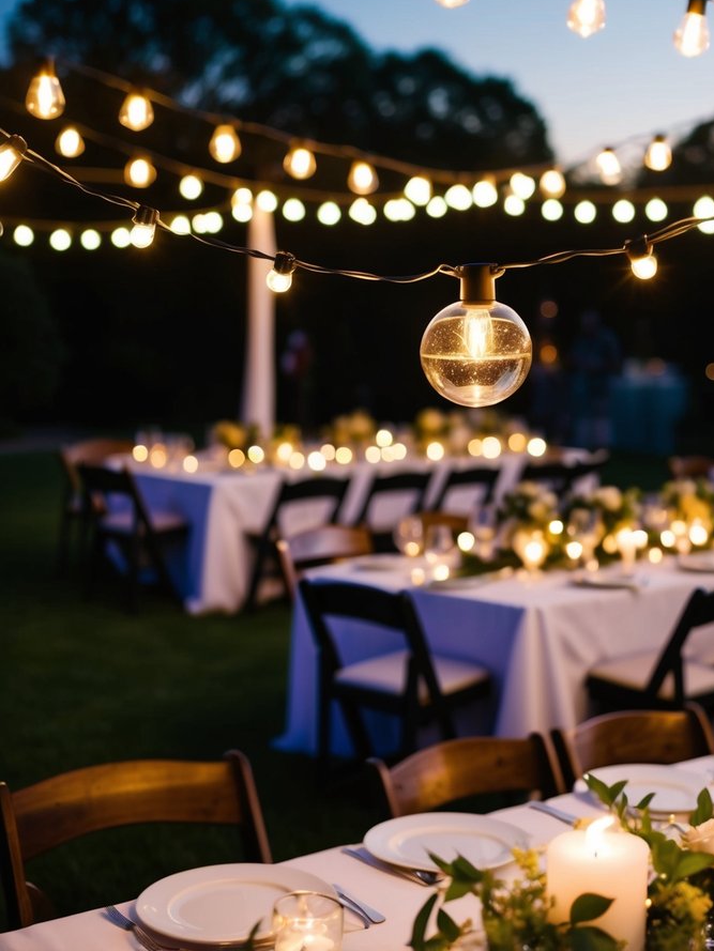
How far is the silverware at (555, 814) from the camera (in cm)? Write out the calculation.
Opposite edges: (528, 801), (578, 824)
True span parallel to the image plane ≈ 9.9 cm
Span in the image = √((578 - 528)² + (824 - 801)²) = 55 px
Focal length ≈ 1310 px
Distance = focal length × true span / span in the image = 1310 × 9.9 / 55 = 235.8 cm
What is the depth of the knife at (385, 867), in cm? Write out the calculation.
Opposite edges: (343, 849), (438, 882)
True span parallel to the image plane ≈ 16.1 cm
Span in the image = √((438 - 343)² + (882 - 849)²) = 101 px
Distance = focal length × true span / span in the image = 1310 × 16.1 / 101 = 208.8 cm
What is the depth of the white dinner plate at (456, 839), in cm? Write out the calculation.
Opposite edges: (363, 842), (529, 842)
True span parallel to the image plane ≈ 27.8 cm
Span in the image = 529 - 363 = 166 px
Distance = focal length × true span / span in the image = 1310 × 27.8 / 166 = 219.4 cm
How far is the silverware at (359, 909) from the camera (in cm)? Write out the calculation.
Opposite edges: (333, 887), (385, 921)
True span parallel to the image plane ≈ 9.2 cm
Span in the image = √((385 - 333)² + (921 - 887)²) = 62 px
Distance = focal length × true span / span in the image = 1310 × 9.2 / 62 = 194.4 cm
